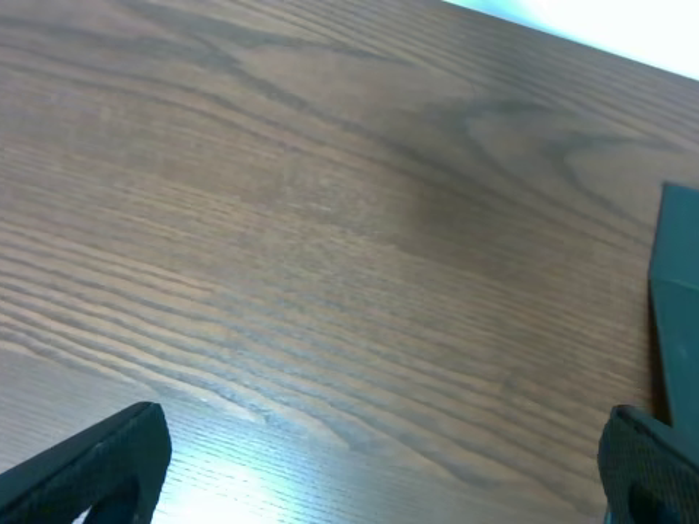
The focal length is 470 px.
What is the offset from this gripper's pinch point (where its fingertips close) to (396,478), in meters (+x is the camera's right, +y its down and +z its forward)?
(0.027, 0.111, 0.220)

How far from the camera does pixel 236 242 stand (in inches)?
13.49

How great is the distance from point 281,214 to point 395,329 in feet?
0.38

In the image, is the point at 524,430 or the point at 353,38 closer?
the point at 524,430

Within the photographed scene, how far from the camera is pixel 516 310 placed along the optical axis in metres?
0.34

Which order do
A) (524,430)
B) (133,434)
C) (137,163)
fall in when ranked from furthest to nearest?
(137,163) → (524,430) → (133,434)

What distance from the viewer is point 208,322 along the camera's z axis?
0.33 meters

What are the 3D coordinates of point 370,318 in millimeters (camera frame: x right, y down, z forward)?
(15, 39, 334)

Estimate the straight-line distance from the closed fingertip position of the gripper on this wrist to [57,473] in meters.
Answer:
0.05

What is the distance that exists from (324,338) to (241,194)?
120mm

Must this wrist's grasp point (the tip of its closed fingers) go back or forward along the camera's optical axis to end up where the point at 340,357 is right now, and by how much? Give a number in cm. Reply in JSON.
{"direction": "forward", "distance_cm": 23.4}

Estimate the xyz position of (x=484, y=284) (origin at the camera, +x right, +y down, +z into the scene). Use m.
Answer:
(0.098, 0.016, 0.338)

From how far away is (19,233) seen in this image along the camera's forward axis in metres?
0.34

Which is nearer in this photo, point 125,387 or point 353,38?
point 125,387

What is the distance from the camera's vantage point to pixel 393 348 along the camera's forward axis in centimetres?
33.0

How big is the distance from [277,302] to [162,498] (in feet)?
0.48

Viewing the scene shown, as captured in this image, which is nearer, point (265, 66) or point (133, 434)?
point (133, 434)

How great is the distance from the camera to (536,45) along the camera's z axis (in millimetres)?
374

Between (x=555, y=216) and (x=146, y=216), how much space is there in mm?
300

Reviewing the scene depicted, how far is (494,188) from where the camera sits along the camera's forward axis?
1.154ft

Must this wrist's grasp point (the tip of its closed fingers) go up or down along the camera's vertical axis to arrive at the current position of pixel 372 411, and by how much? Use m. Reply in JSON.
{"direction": "down", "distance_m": 0.068}

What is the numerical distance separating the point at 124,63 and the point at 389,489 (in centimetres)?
36.4

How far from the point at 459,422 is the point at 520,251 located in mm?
131

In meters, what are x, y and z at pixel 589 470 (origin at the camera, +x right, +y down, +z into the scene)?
(0.166, 0.145, 0.315)

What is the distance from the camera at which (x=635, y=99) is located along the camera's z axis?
1.203 ft

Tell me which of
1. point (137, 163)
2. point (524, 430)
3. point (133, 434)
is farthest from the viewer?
point (137, 163)

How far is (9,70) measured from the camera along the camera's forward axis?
14.34 inches
